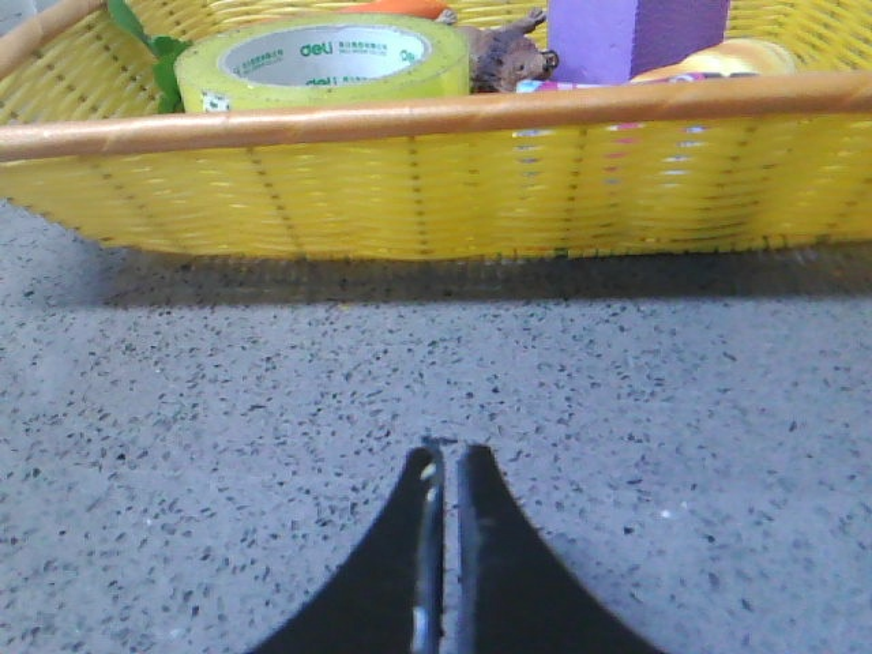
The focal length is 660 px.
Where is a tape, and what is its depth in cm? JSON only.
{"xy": [324, 57], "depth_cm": 29.7}
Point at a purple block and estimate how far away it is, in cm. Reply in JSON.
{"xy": [606, 41], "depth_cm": 31.3}
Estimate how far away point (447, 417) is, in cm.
18.3
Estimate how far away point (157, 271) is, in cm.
24.8
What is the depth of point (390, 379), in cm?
19.6
